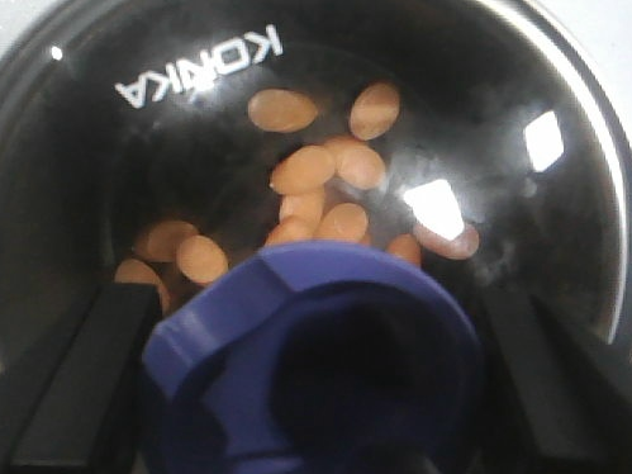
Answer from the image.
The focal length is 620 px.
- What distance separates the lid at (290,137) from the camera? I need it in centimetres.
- 24.1 cm
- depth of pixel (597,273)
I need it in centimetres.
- 22.5 cm
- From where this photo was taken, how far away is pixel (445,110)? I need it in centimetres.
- 23.3 cm
